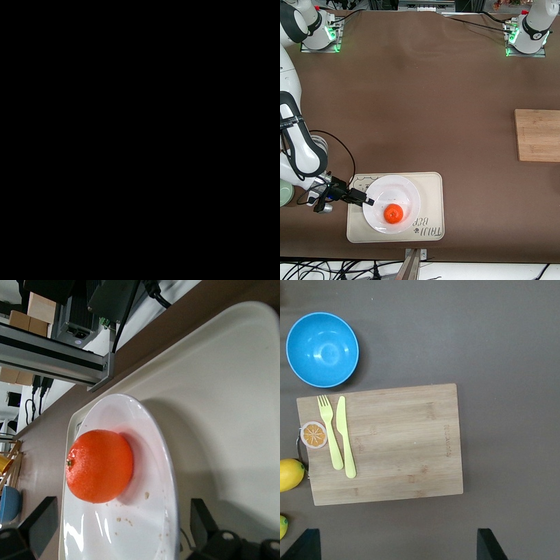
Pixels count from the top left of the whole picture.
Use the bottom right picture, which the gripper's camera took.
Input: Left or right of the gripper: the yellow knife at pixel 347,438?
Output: Left
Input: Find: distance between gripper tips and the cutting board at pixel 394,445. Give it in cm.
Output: 40.1 cm
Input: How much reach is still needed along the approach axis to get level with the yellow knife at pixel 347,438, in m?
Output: 0.397 m
